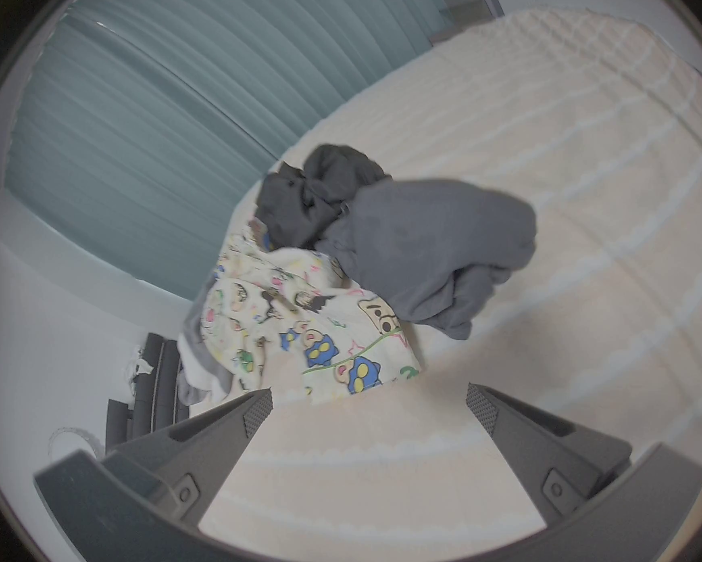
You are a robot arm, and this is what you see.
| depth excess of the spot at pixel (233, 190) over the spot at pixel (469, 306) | 117.3 centimeters |
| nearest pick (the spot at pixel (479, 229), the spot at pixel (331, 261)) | The spot at pixel (479, 229) |
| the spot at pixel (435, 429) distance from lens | 13.6 centimeters |
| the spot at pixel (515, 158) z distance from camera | 18.6 centimeters |
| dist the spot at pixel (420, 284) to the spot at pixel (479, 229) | 5.8 centimeters |
